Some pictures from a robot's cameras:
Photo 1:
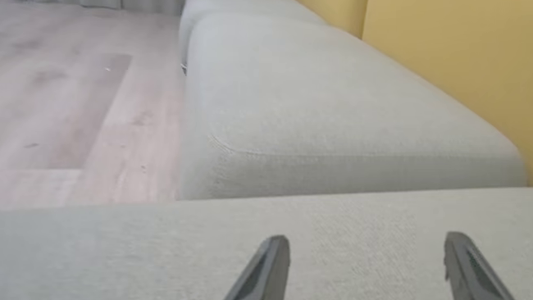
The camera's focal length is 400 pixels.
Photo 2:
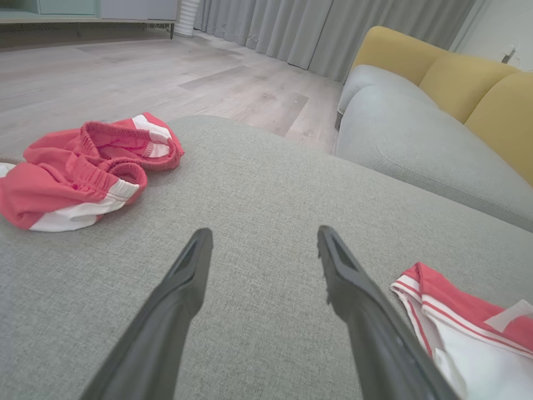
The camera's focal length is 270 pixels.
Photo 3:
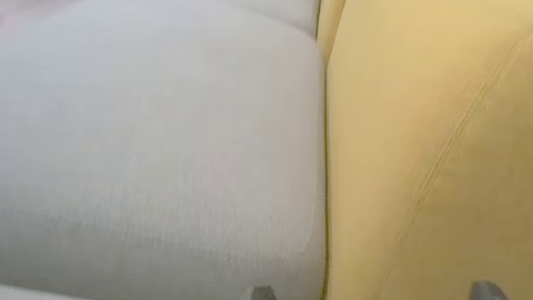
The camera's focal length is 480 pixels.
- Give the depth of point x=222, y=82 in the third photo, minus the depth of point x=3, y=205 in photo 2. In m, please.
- 0.695 m
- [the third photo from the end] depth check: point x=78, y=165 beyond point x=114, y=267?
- Yes
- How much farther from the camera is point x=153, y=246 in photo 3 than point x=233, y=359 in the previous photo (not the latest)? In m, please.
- 0.369 m
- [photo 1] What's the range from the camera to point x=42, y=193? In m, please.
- ~1.056 m
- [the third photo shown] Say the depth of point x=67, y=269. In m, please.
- ~0.528 m
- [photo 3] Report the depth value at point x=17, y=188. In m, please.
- ~0.549 m
